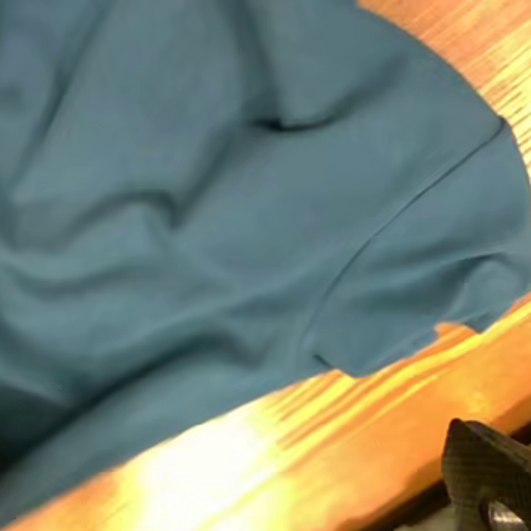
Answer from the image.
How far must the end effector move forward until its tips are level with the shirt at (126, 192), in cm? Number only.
20.9
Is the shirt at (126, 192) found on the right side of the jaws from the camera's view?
Nope
